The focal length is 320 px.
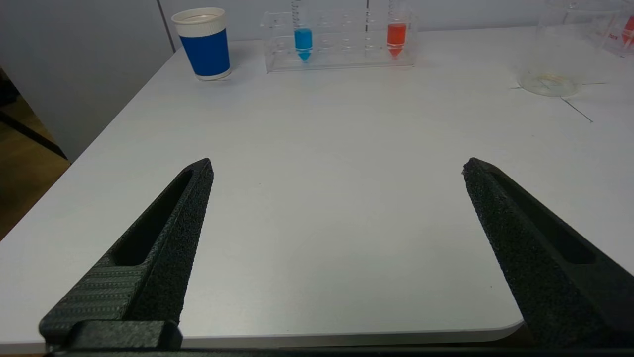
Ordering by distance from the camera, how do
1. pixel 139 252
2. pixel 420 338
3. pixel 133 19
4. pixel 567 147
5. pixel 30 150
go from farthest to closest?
1. pixel 30 150
2. pixel 133 19
3. pixel 567 147
4. pixel 420 338
5. pixel 139 252

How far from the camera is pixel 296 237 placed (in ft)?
0.877

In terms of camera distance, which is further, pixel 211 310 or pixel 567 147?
pixel 567 147

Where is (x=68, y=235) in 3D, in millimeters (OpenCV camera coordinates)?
(-218, 53, 282)

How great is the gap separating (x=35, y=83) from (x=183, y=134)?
25.53 inches

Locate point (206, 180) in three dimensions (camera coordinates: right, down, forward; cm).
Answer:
(-3.8, 0.2, 11.2)

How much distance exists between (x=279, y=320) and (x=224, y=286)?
0.050 meters

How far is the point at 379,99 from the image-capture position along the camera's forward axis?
1.445 ft

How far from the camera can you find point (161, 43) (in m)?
0.688

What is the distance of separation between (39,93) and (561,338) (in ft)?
3.452

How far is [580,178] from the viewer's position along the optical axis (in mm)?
303

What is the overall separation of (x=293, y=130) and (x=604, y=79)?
452 millimetres

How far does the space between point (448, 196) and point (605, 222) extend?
0.406 feet

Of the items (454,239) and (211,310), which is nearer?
(211,310)

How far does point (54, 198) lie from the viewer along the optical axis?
0.321 m

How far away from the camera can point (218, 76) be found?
0.517 m

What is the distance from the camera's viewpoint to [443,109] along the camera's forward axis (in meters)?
0.411

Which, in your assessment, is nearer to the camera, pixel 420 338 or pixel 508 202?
pixel 508 202

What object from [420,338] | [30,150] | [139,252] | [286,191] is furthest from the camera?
[30,150]

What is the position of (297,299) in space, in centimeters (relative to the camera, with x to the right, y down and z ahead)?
(-1.1, 8.7, 22.5)

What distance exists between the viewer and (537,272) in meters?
0.079

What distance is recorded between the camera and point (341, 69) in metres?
0.525

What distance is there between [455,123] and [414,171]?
110 mm
